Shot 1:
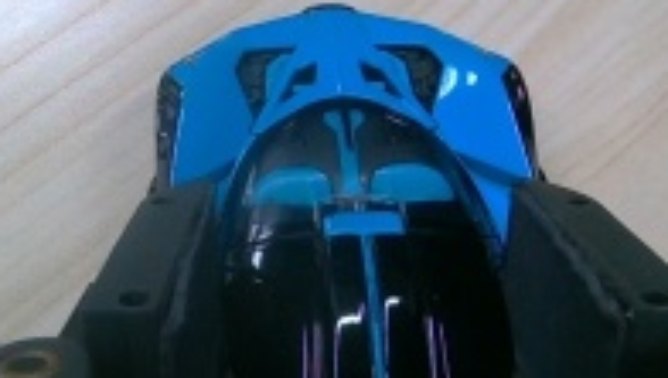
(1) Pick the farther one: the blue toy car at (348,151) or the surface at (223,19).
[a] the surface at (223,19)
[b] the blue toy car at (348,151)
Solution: [a] the surface at (223,19)
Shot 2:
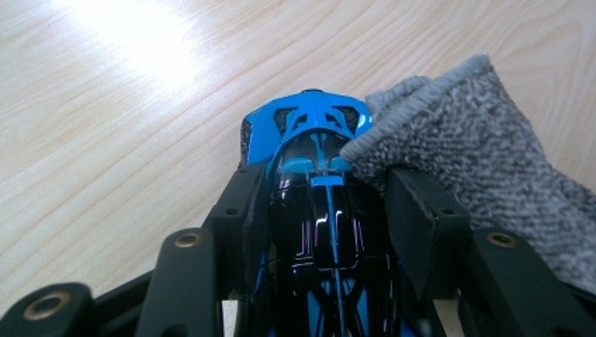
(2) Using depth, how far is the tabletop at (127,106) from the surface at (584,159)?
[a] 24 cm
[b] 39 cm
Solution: [a] 24 cm
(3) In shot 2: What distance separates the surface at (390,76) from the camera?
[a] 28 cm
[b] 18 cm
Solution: [b] 18 cm
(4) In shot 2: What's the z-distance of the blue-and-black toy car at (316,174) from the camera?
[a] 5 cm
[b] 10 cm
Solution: [b] 10 cm
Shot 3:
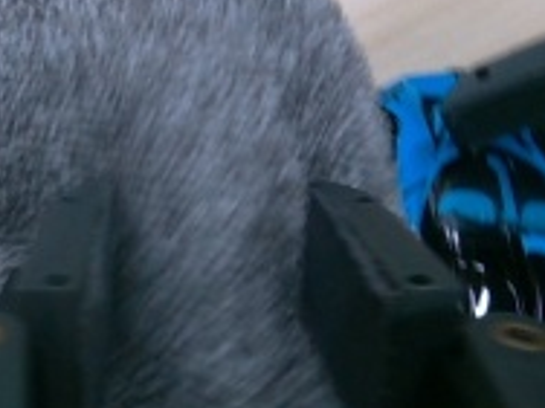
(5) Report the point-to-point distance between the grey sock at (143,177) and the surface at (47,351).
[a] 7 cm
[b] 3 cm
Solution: [b] 3 cm
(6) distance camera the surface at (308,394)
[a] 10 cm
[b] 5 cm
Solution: [a] 10 cm
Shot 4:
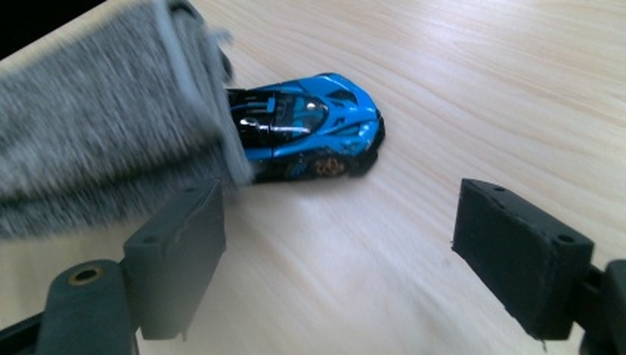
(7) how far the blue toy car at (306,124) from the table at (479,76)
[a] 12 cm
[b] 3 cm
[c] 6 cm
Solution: [a] 12 cm
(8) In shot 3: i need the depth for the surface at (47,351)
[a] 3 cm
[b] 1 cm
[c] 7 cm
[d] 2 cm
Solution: [c] 7 cm
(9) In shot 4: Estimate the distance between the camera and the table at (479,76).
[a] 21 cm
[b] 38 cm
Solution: [a] 21 cm
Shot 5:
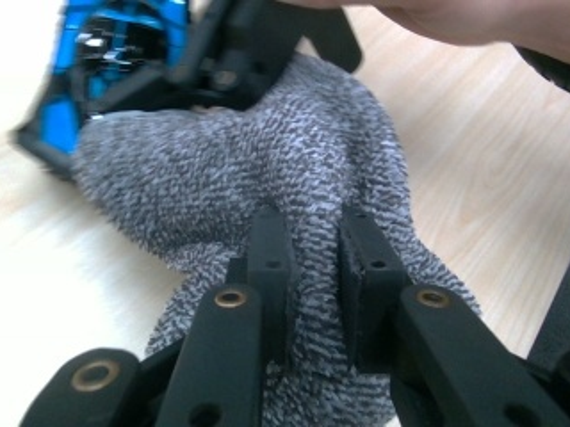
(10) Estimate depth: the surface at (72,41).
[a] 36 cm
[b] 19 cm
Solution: [b] 19 cm
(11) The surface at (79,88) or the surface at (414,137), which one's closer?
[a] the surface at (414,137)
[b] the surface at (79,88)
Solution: [b] the surface at (79,88)
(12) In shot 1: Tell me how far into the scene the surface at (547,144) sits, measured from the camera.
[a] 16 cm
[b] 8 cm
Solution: [a] 16 cm
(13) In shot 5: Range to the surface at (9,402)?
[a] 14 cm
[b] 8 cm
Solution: [a] 14 cm
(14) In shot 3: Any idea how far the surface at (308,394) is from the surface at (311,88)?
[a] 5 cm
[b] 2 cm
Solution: [a] 5 cm
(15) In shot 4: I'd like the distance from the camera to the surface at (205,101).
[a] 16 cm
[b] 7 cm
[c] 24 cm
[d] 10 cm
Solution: [d] 10 cm
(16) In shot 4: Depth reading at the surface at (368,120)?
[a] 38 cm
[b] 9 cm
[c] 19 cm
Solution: [c] 19 cm
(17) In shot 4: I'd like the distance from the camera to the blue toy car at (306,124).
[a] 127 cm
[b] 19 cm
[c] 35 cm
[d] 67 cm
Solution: [b] 19 cm
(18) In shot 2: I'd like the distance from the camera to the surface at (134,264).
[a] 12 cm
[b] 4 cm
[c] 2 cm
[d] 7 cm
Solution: [a] 12 cm
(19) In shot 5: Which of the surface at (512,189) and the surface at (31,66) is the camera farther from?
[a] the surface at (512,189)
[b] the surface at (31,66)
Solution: [a] the surface at (512,189)
